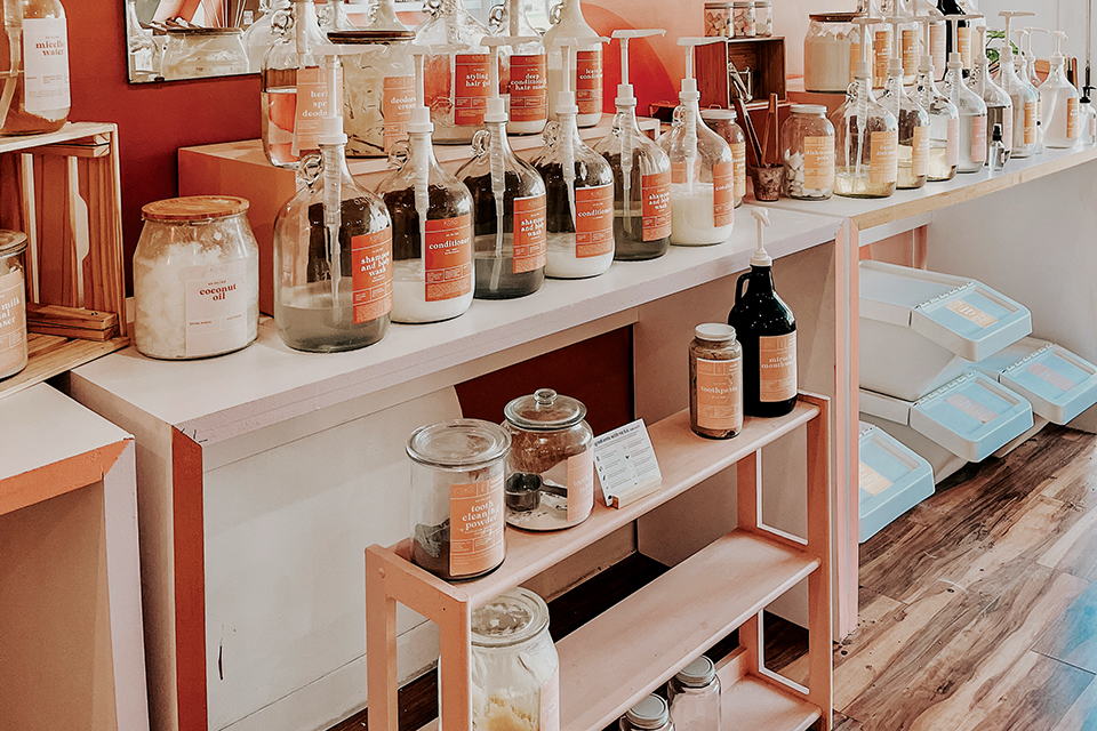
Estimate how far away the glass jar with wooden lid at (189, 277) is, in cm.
127.9
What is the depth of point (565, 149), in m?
1.608
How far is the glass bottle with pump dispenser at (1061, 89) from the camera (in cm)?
300.0
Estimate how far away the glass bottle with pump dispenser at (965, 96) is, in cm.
256.8
